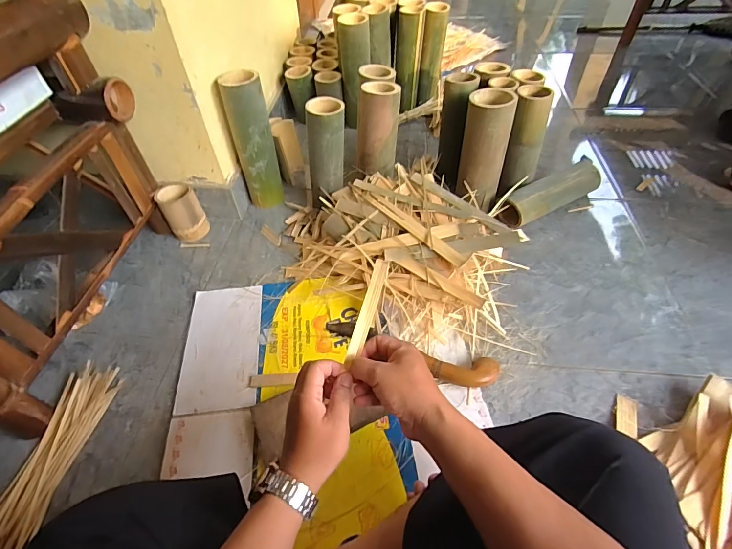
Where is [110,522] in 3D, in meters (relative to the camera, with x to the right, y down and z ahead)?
(-0.239, 0.232, 0.369)

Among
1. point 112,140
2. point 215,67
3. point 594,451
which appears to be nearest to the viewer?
point 594,451

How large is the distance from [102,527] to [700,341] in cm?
97.5

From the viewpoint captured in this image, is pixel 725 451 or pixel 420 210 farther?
pixel 420 210

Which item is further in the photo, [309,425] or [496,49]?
[496,49]

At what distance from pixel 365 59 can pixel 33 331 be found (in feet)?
3.472

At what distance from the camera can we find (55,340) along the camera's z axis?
0.684 m

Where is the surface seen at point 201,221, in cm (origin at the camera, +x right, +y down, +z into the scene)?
(-41.6, -13.6, 97.4)

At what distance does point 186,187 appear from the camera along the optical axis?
0.929 m

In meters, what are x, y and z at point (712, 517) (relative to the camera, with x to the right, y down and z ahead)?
(0.463, 0.325, 0.547)

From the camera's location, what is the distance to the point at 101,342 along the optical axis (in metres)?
0.789

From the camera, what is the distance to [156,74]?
30.11 inches

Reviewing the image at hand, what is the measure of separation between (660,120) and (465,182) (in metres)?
0.807

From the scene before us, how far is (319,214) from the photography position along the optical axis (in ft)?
3.239

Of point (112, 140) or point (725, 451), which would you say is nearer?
point (725, 451)

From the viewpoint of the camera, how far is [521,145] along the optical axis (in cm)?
93.4

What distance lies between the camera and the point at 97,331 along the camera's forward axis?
0.811 meters

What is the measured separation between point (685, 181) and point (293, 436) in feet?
4.257

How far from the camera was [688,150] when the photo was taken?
1.251 metres

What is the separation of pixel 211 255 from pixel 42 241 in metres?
0.340

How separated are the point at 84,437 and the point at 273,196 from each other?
25.81 inches

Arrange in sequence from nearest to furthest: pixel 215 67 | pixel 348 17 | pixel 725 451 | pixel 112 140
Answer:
pixel 725 451, pixel 112 140, pixel 215 67, pixel 348 17

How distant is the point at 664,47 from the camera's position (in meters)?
1.814
